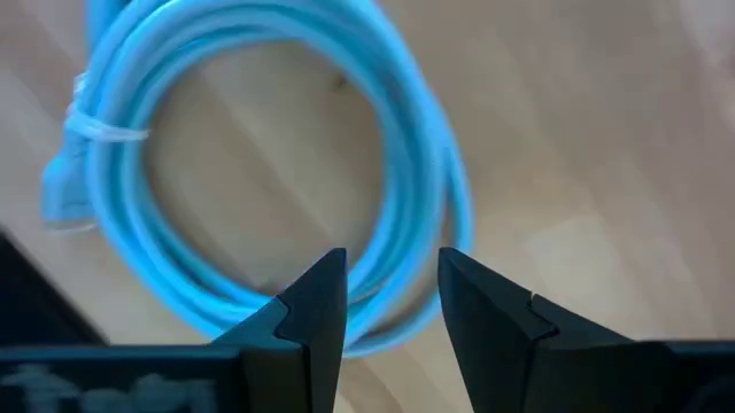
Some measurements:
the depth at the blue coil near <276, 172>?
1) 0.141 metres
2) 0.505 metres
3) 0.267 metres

1

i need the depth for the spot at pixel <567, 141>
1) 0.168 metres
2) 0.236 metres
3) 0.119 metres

3

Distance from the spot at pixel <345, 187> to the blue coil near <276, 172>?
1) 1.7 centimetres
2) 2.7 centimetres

2

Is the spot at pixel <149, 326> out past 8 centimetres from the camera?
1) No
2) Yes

2

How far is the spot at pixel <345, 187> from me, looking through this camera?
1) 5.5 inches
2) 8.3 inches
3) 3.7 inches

1

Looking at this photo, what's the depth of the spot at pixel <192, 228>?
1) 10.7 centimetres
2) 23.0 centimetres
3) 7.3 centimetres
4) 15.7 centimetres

4

